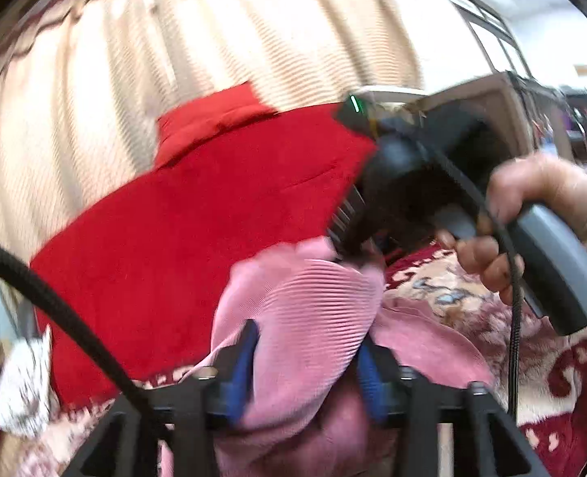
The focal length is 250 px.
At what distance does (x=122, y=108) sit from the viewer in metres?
0.726

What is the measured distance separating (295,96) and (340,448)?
3.603 ft

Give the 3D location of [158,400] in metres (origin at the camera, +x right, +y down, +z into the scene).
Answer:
(-0.046, 0.053, 0.061)

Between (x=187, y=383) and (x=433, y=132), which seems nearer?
(x=187, y=383)

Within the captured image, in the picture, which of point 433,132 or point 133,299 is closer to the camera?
point 433,132

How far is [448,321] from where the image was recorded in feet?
0.760

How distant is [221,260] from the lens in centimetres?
51.7

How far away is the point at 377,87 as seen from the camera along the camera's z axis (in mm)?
708

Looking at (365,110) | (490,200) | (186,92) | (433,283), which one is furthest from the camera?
(186,92)

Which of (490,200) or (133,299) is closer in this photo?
(490,200)

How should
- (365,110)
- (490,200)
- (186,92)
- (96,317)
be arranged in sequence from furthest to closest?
(186,92)
(96,317)
(365,110)
(490,200)

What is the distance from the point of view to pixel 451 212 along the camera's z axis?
0.124 meters

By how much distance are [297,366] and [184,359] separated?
405 mm

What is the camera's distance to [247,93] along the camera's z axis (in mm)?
839

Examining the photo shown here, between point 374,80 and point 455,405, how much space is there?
1.235m

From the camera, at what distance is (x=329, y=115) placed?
703 mm

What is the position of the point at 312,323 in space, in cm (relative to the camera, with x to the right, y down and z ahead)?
(0.8, 3.7, 10.3)

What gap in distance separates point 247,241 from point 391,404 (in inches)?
19.33

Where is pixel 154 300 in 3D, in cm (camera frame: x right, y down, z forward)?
(-30.8, 13.0, 47.5)

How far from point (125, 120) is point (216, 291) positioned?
2.680 feet

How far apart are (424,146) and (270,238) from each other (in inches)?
17.39

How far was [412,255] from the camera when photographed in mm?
458

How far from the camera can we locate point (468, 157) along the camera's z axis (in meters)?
0.102
